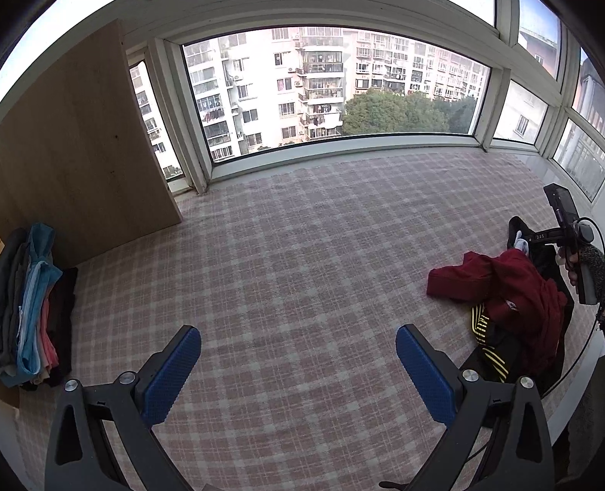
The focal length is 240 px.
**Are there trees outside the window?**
Yes, green trees are visible outside.

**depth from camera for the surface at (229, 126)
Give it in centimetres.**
about 43.7 centimeters

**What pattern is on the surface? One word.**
Plaid

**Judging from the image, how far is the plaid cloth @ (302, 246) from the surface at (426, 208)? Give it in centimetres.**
about 25.7 centimeters

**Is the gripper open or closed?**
It is open.

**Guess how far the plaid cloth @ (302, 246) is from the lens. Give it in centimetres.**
about 36.8 centimeters

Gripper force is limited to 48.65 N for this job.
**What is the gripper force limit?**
The gripper force limit is 48.65 N.

